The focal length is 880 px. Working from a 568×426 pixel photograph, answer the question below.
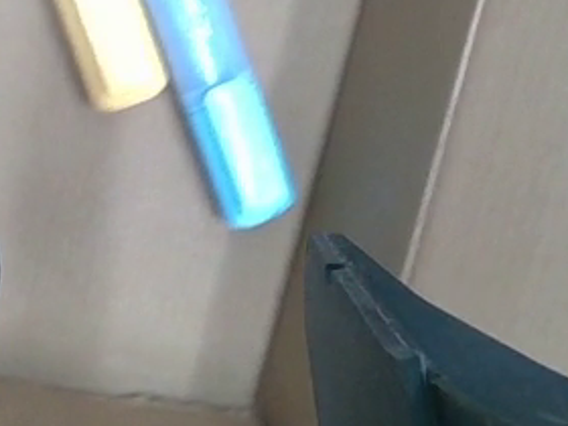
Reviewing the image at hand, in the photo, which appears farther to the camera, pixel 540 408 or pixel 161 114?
pixel 161 114

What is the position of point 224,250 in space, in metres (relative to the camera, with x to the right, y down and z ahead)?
(-0.020, 0.012, 0.282)

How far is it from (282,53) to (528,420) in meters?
0.22

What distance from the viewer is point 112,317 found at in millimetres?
274

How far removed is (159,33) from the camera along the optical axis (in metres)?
0.26

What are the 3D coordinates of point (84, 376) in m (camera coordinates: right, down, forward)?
(-0.063, 0.051, 0.275)

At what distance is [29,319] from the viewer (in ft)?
0.87

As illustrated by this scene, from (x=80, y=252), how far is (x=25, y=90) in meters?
0.05

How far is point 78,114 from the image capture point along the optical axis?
0.26 m

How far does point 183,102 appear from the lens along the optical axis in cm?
26.5

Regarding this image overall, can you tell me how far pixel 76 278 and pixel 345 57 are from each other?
0.363ft

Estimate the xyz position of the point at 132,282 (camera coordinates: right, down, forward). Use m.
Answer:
(-0.048, 0.022, 0.274)

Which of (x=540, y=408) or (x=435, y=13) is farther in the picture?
(x=435, y=13)

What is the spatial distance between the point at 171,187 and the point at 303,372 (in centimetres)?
6.9

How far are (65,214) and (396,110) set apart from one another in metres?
0.10

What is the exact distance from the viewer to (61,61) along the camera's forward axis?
0.26 meters

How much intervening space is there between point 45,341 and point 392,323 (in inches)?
7.47

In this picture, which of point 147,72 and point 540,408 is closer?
point 540,408

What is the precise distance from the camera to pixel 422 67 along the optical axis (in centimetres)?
25.2

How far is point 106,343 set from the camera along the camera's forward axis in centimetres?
27.5

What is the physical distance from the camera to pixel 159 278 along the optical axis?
277mm
